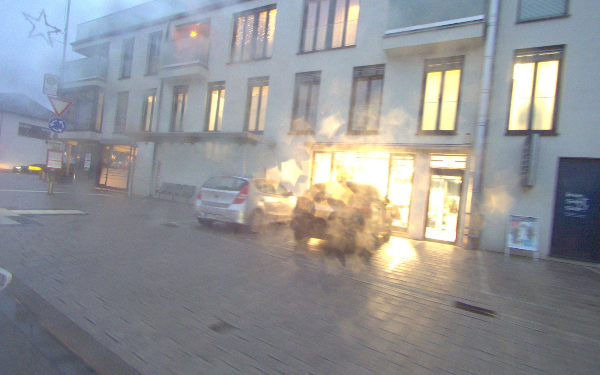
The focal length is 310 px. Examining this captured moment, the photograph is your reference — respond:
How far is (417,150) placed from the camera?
33.6ft

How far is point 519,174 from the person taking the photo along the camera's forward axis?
350 inches

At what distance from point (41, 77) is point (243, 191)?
1012 centimetres

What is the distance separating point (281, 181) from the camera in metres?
12.7

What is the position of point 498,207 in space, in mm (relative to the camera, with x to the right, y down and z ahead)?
(5817, 330, 9086)

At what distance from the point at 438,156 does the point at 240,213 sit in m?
6.72

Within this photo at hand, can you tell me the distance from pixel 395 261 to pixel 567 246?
18.8ft

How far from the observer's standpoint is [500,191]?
9.11 m

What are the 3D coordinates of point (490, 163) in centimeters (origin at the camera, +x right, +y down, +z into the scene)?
(568, -93, 925)

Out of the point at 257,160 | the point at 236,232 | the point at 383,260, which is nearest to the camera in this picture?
the point at 383,260

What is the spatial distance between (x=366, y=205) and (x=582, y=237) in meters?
6.71

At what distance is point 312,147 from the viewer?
12.1 metres

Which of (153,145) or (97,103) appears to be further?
(97,103)

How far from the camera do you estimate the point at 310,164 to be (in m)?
12.2

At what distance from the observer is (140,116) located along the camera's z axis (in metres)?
17.5

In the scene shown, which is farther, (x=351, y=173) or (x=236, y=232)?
(x=351, y=173)

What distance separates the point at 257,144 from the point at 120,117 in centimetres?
1082

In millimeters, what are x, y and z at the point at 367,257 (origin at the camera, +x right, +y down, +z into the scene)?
(1387, 1248, 6510)

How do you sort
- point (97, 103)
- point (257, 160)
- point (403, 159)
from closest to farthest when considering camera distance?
point (403, 159) < point (257, 160) < point (97, 103)

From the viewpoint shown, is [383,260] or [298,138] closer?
[383,260]

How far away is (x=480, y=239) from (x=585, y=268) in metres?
2.43

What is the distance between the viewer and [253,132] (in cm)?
1381

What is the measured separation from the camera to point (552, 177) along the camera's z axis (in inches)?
335
